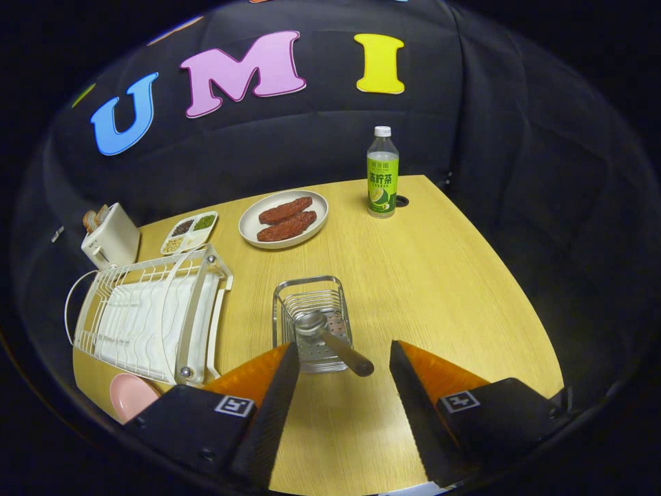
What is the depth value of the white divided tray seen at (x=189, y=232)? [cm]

Approximately 49.7 centimetres

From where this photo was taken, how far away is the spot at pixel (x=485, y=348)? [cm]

Approximately 21.9 centimetres

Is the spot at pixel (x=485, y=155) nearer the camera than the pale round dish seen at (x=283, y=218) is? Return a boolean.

False

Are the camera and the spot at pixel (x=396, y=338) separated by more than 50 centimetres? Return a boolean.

False

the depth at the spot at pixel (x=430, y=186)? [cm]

Approximately 56.7 centimetres

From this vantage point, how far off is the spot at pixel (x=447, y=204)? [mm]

Approximately 490 millimetres

